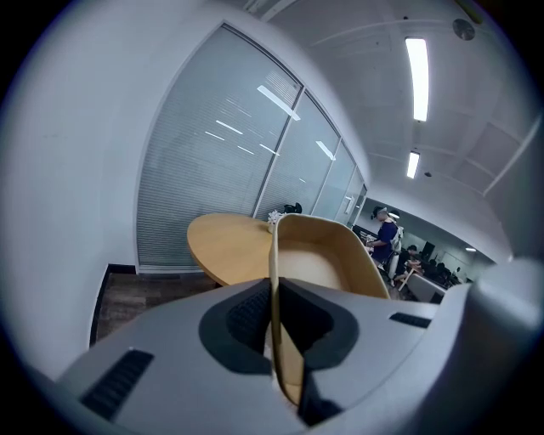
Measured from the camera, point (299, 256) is 156 mm away.
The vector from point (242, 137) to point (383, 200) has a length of 4745 mm.
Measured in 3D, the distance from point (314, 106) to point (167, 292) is 2610 mm.
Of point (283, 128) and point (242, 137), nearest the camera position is point (242, 137).
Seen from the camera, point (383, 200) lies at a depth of 3527 mm.
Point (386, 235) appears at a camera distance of 1525 mm.
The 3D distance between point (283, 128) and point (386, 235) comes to 2005 mm.
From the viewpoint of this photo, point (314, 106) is 1275 mm away.
